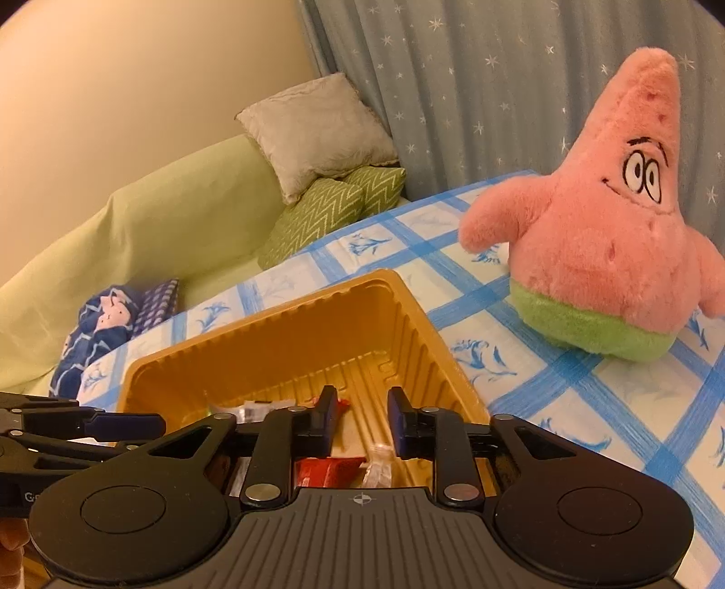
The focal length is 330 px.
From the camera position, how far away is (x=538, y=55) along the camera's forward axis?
0.40 m

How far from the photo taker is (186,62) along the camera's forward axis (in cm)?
94.6

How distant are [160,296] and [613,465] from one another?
3.839 feet

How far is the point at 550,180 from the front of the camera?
19.9 cm

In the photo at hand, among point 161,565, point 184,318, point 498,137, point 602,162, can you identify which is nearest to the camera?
point 161,565

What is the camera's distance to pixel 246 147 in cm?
104.7

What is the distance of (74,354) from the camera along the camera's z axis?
75.1 cm

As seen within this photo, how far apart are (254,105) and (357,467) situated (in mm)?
1191

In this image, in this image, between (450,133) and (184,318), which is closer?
(184,318)

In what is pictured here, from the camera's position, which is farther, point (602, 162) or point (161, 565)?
point (602, 162)

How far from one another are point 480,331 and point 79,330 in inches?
47.25

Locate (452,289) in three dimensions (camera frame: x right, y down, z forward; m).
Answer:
(0.094, -0.025, 0.344)

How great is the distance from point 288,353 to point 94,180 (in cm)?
138.5

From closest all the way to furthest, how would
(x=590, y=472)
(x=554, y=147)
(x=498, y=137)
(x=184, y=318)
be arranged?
(x=590, y=472), (x=184, y=318), (x=554, y=147), (x=498, y=137)

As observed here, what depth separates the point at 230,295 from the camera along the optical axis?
436 mm

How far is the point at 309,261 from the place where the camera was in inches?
17.76

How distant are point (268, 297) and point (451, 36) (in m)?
0.68

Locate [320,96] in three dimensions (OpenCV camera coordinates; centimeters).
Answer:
(-14.4, -75.2, 99.4)

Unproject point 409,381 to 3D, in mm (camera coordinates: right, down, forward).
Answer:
(36, 52, 254)

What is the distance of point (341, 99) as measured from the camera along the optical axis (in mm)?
1015

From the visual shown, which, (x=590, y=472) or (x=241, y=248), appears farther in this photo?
(x=241, y=248)

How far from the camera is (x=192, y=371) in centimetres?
28.1

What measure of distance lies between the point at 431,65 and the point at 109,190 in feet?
4.18
